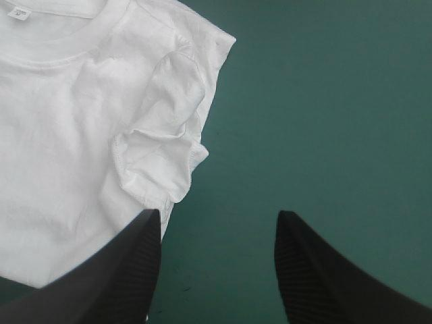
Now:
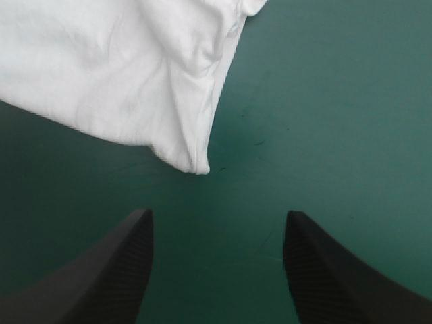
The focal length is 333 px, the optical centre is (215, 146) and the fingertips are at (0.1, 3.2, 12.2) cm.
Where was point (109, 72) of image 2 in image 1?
[75, 246]
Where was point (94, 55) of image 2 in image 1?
[65, 234]
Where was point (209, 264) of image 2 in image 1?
out of view
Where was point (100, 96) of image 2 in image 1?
[68, 266]
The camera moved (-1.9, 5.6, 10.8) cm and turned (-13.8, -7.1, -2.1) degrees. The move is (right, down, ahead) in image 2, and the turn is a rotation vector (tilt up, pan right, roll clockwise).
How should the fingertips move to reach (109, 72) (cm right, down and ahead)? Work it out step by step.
Same point in image 1: (75, 246)
Lens distortion: small
Corrected for the turn = (75, 246) rotated by (13.8, 7.1, 2.1) degrees = (124, 157)
Parallax in y = 157 − 72 = 85 px
Pixels from centre = 157 − 146 = 11 px
Depth = (focal length × move down − pixels from centre × move ahead) ÷ parallax = (333 × 5.6 − 11 × 10.8) ÷ 85 = (1864.8 − 118.8) ÷ 85 = 1746 ÷ 85 = 20.5 cm
Right of the camera = (x − centre x) × depth ÷ focal length = (109 − 215) × 20.5 ÷ 333 = -6.5 cm
Down from the camera = (y − centre y) × depth ÷ focal length = (72 − 146) × 20.5 ÷ 333 = -4.6 cm
From the fingertips = (right, down, depth) − fingertips = (-6.5, -4.6, 20.5) − (0.1, 3.2, 12.2) = (-6.6, -7.8, 8.3) cm
Would the fingertips close on that exact spot? no
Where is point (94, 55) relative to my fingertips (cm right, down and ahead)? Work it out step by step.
Same point in image 1: (65, 234)
Lens distortion: small
Corrected for the turn = (65, 234) rotated by (13.8, 7.1, 2.1) degrees = (115, 145)
Parallax in y = 145 − 55 = 90 px
Pixels from centre = 145 − 146 = -1 px
Depth = (focal length × move down − pixels from centre × move ahead) ÷ parallax = (333 × 5.6 − (-1) × 10.8) ÷ 90 = (1864.8 − (-10.8)) ÷ 90 = 1875.6 ÷ 90 = 20.8 cm
Right of the camera = (x − centre x) × depth ÷ focal length = (94 − 215) × 20.8 ÷ 333 = -7.6 cm
Down from the camera = (y − centre y) × depth ÷ focal length = (55 − 146) × 20.8 ÷ 333 = -5.7 cm
From the fingertips = (right, down, depth) − fingertips = (-7.6, -5.7, 20.8) − (0.1, 3.2, 12.2) = (-7.7, -8.9, 8.6) cm
Would the fingertips close on that exact spot? no
